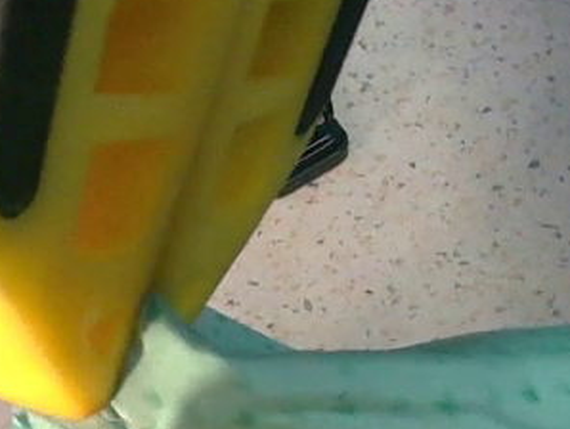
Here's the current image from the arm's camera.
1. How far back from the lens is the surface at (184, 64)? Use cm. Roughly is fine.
6 cm
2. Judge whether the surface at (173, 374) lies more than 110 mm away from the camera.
nope
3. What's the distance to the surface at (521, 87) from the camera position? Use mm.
292 mm
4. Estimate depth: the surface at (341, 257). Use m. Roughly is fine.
0.26 m
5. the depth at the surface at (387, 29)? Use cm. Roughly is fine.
31 cm
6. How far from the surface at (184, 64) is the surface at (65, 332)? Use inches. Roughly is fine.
1 in
